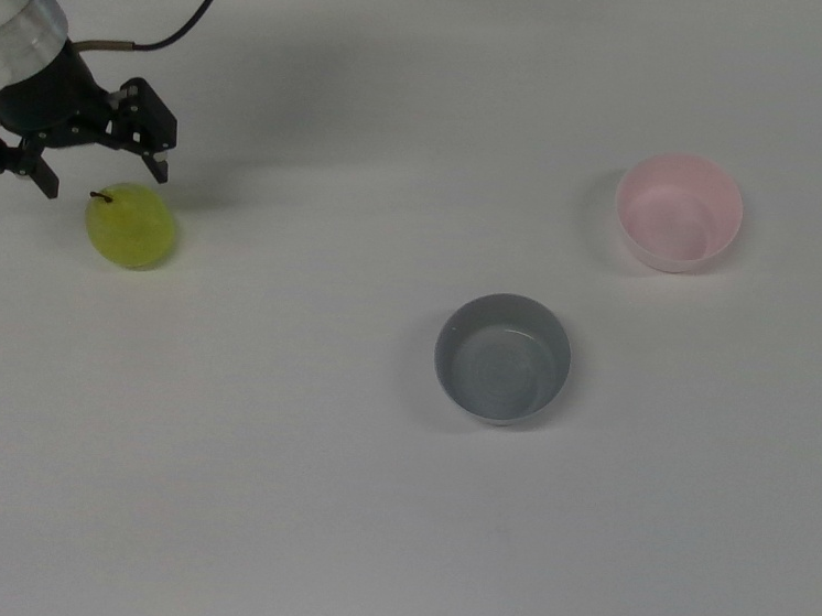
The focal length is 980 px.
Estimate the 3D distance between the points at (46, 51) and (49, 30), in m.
0.014
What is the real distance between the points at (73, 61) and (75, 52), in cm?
1.0
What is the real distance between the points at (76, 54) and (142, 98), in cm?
5.5
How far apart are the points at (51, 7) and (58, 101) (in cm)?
7.1
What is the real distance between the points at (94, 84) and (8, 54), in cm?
9.2
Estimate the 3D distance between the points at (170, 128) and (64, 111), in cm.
9.3
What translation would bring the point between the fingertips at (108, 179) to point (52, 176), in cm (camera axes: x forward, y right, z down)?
-0.8, -4.4, -0.1
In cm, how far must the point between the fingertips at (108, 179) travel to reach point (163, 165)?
5.7
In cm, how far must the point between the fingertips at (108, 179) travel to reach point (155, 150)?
6.8
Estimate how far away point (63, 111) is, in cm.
71.7
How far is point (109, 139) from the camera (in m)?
0.771
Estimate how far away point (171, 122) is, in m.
0.800
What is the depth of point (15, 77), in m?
0.666
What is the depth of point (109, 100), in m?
0.753
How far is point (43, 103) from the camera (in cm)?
70.3
